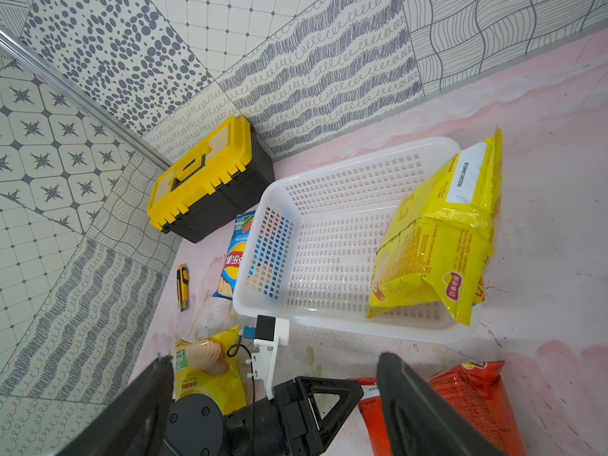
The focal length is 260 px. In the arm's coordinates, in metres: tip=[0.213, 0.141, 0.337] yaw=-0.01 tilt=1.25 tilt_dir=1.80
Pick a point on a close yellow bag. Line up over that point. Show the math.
Close yellow bag: at (436, 249)
Where the gripper would land: (434, 429)
Error right in the image ≈ 0.071 m
Error up in the image ≈ 0.110 m
Image right, in the arm's axes = (cos(yaw), sin(yaw)) = (cos(-0.01), sin(-0.01)) = (1.000, -0.010)
Image up, in the arm's axes = (-sin(yaw), cos(yaw)) = (0.010, 1.000)
Move = error right · image right + error up · image up = 0.071 · (1.000, -0.010) + 0.110 · (0.010, 1.000) = (0.072, 0.109) m
Goal = tip + move = (0.213, 0.141) + (0.072, 0.109) = (0.285, 0.250) m
Length of the move = √(0.072² + 0.109²) = 0.131 m
Lined up to begin with (within 0.02 m)? 0.131 ≥ 0.02, so no
